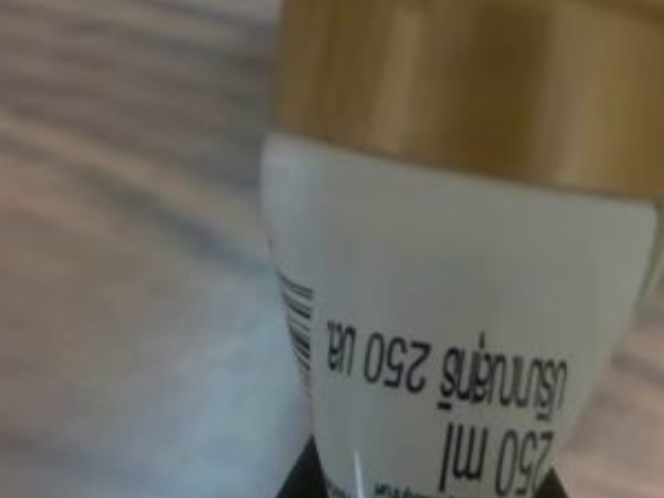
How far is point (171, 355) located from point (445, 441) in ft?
0.32

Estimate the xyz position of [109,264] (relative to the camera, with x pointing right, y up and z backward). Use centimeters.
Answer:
(-4.2, -0.3, -14.3)

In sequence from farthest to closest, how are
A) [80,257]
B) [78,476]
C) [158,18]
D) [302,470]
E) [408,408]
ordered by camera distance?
[78,476]
[80,257]
[158,18]
[302,470]
[408,408]

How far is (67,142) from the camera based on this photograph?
0.13 metres

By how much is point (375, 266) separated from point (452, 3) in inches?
1.13

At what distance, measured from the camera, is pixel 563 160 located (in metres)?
0.07

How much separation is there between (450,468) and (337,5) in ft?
0.16

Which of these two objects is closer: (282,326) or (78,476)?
(282,326)

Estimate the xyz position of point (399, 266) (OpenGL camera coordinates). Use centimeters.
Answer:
(0.6, -0.2, -6.5)

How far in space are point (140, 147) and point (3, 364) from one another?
0.06m

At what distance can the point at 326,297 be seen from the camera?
0.07 m

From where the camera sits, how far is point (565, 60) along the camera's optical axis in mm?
72

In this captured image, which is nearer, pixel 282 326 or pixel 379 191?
pixel 379 191

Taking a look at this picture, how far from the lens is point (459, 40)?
7.2 centimetres

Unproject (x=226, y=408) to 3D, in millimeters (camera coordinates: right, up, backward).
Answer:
(-21, -33, -155)

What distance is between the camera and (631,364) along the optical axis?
0.442 feet

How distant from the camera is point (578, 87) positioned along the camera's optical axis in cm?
7.3

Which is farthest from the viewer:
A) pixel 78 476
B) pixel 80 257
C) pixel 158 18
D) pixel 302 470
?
pixel 78 476

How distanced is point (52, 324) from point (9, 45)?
2.21 inches

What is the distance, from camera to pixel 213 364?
15.0cm

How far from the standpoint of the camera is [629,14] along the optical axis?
7.2 cm

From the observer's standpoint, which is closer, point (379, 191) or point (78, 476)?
point (379, 191)
